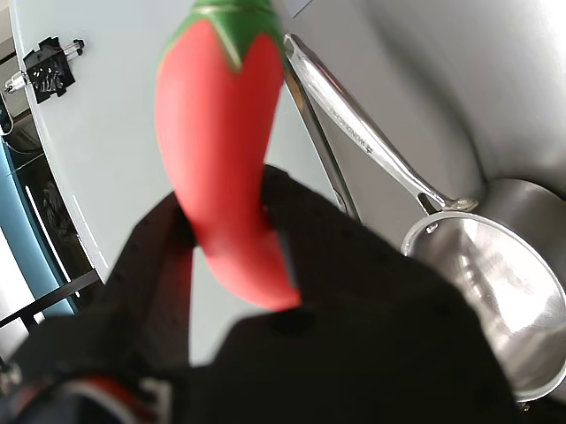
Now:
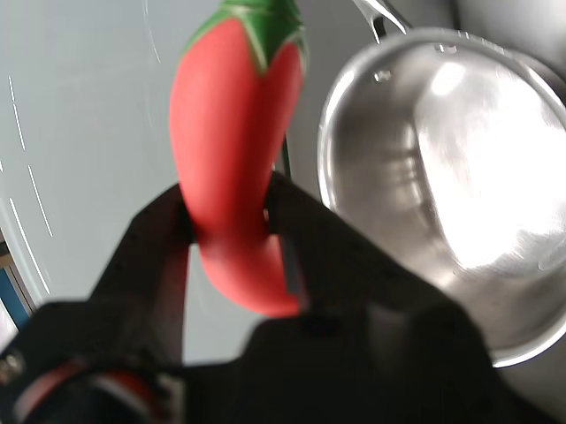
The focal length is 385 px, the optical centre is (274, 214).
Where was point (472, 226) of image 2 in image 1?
[517, 301]
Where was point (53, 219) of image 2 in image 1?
[205, 355]
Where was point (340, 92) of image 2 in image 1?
[409, 245]
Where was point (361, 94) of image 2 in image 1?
[423, 242]
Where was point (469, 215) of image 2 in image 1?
[513, 295]
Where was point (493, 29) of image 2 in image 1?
[506, 161]
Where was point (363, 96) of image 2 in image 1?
[425, 243]
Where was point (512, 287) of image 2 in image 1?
[549, 337]
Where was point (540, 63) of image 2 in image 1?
[541, 181]
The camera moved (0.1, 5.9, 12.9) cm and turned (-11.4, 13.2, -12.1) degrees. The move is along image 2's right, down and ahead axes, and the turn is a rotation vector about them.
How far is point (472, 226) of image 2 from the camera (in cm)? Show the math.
Same point in image 1: (517, 301)
Lens distortion: too large to triangulate
Depth by eye ~ 28.1 cm
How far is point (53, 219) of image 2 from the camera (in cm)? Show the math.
Same point in image 1: (205, 355)
Lens distortion: too large to triangulate
Depth by eye ~ 36.3 cm
